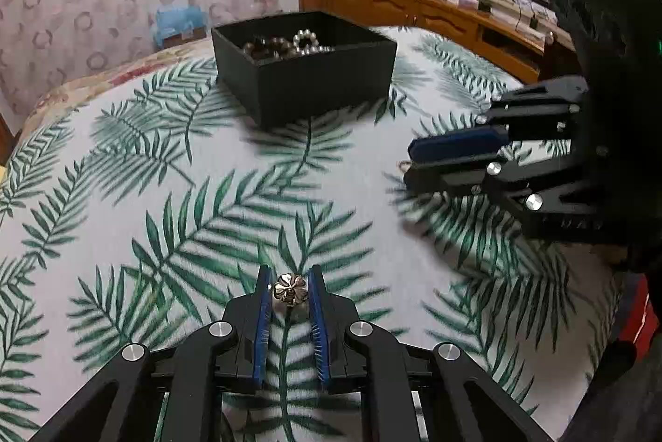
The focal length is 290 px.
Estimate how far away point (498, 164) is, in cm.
10.8
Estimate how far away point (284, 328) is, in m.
0.122
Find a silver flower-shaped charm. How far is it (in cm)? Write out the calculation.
Location: (289, 288)
Edges: (286, 305), (295, 274)
Size in the image = √((295 - 286)² + (305 - 274)²) = 32 px
True size ≈ 1.5 cm
Depth = focal length · true size / size in the image = 290 · 1.5 / 32 = 13.6 cm
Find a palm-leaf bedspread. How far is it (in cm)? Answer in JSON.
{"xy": [207, 183], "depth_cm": 18.0}
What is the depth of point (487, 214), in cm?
15.8
